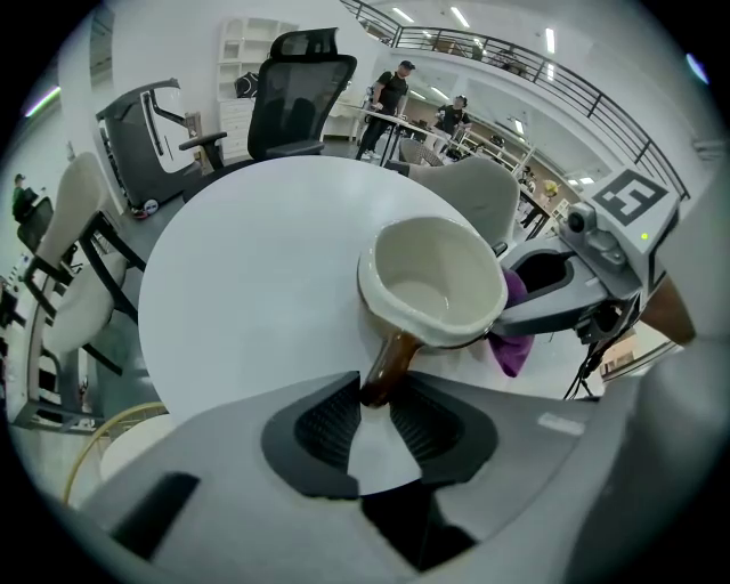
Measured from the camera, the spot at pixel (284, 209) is 204 mm away.
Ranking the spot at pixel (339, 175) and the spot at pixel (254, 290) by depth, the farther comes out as the spot at pixel (339, 175).
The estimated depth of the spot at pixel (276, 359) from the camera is 117 mm.
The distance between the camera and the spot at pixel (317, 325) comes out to 142 mm.
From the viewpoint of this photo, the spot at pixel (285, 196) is 217 mm away.
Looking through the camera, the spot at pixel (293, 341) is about 129 mm away.
